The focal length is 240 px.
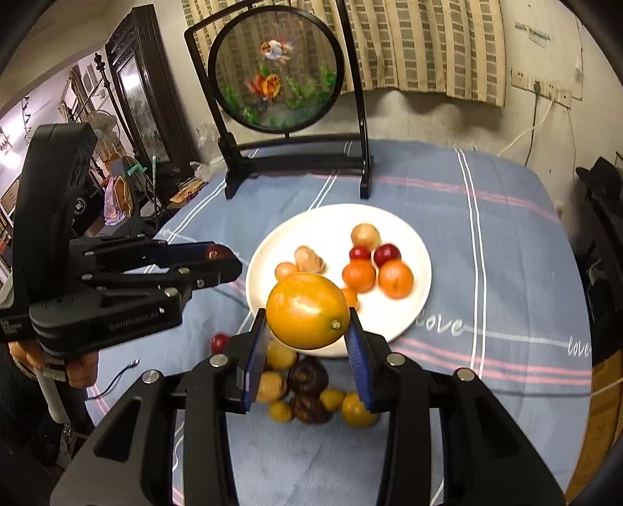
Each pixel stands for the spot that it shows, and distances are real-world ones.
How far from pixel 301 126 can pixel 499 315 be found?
1.615 feet

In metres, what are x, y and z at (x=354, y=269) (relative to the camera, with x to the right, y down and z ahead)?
(0.058, 0.019, 0.297)

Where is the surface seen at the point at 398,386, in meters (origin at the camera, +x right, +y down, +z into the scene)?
(0.029, 0.042, 0.064)

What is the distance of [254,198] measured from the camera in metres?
0.534

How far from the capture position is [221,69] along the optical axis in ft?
1.259

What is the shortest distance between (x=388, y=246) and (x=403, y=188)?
7.84 inches

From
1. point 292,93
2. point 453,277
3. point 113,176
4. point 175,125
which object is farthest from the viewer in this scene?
point 113,176

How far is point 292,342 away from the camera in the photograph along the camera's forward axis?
9.8 cm

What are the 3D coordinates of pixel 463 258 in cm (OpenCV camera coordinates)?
(23.1, 0.6, 30.2)

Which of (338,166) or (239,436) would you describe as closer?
(239,436)

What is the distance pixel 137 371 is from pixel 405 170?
659 mm

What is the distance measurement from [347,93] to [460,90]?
0.506 m

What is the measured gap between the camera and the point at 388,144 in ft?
1.893

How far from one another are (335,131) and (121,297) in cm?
119.0

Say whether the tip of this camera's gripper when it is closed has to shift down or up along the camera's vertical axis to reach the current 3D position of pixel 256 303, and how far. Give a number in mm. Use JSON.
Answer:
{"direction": "down", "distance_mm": 29}

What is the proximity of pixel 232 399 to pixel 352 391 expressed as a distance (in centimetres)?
19.8

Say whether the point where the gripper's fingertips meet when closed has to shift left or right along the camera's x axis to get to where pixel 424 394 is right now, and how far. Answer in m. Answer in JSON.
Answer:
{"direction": "right", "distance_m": 0.034}

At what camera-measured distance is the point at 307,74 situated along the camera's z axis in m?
0.363

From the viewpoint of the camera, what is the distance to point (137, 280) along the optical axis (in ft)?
0.321

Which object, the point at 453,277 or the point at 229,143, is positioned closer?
the point at 453,277

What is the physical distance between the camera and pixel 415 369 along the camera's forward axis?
7.0 cm

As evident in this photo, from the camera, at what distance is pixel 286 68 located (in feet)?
1.183

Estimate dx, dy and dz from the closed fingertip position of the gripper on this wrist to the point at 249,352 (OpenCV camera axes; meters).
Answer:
(-0.024, 0.001, -0.045)

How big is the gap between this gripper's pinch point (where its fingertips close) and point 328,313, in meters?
0.038

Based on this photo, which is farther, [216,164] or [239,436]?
[216,164]

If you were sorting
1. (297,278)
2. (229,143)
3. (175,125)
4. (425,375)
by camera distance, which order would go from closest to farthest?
(425,375) < (297,278) < (229,143) < (175,125)

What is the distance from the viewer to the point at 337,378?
0.812 ft
